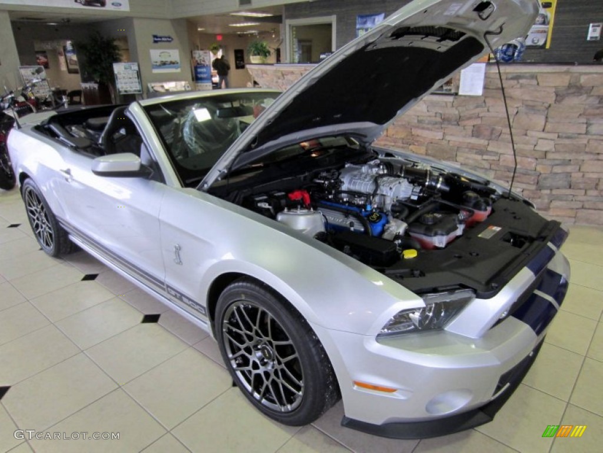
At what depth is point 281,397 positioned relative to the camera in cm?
167

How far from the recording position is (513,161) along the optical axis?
13.3 feet

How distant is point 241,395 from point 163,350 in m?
0.58

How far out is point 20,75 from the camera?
8.48m

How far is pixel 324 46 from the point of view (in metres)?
10.9

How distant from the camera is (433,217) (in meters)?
1.80

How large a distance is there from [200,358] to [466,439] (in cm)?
132

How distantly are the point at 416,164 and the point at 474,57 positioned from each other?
27.7 inches

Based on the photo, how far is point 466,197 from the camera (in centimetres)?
206

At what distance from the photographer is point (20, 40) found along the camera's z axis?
44.9 feet

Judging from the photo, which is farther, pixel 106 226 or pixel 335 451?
pixel 106 226

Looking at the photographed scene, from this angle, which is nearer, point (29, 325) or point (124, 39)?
point (29, 325)

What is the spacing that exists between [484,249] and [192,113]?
1.64 m

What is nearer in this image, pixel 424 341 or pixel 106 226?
pixel 424 341

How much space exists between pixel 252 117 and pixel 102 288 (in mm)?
1637

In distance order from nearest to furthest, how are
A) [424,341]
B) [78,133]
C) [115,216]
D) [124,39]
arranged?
[424,341]
[115,216]
[78,133]
[124,39]

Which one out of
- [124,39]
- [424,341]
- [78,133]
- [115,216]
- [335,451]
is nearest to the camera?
[424,341]

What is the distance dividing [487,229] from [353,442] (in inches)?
43.2

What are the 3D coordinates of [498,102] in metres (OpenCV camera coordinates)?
(1.96, -1.23, 3.99)

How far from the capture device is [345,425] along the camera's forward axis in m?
1.42

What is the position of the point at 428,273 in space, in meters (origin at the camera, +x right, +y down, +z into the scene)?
(0.46, 0.17, 1.45)

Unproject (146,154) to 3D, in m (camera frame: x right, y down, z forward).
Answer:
(-0.78, -0.36, 2.04)

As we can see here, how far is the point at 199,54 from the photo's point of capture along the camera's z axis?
12898 millimetres
